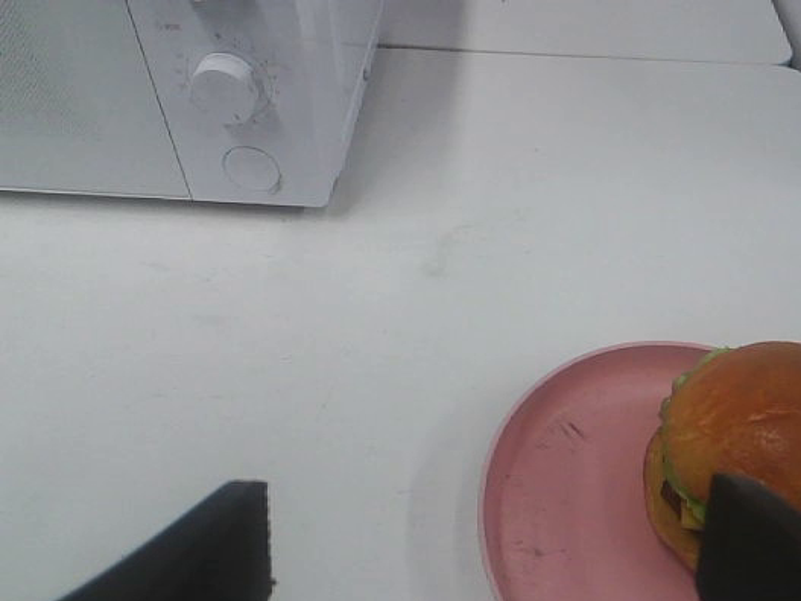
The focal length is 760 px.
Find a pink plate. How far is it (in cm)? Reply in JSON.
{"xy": [596, 597], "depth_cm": 34.9}
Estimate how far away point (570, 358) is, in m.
0.456
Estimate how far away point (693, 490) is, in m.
0.303
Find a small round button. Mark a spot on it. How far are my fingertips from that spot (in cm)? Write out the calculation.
Where the fingertips would meet: pixel (488, 532), depth ≈ 12.0 cm
Small round button: pixel (251, 168), depth ≈ 49.7 cm
Forward = object depth − fingertip depth = 49.7 − 12.0 = 37.7 cm
Right of the fingertips ≈ -15.4 cm
Down from the fingertips ≈ -14.0 cm
Distance = √(forward² + right² + down²) = √(37.7² + (-15.4)² + (-14.0)²) = 43.1 cm
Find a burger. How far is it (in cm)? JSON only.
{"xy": [782, 414], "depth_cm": 28.9}
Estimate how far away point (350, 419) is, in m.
0.422
